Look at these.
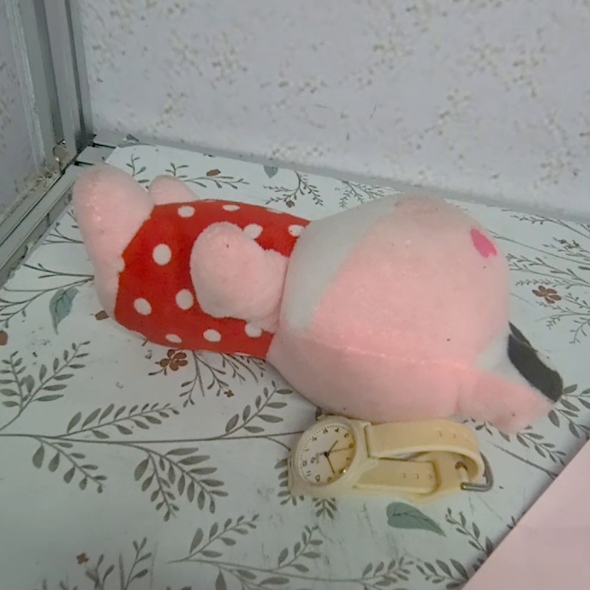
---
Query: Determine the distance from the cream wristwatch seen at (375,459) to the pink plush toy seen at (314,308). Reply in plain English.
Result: ~6.1 centimeters
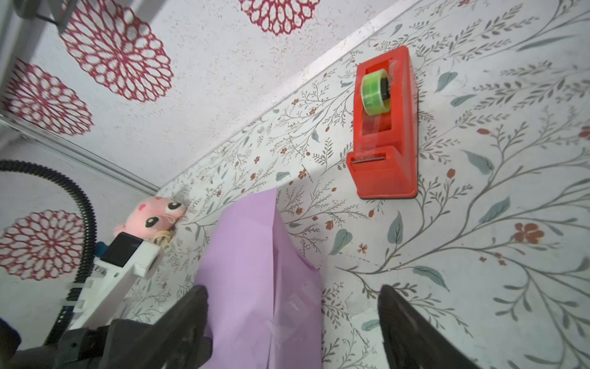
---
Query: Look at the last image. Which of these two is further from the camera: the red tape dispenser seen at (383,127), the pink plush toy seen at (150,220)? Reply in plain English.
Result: The pink plush toy is farther.
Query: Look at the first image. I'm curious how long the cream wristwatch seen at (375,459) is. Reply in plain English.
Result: Roughly 7.7 centimeters at its longest.
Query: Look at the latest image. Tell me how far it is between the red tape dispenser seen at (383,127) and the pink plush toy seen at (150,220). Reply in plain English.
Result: Looks like 50.0 centimeters.
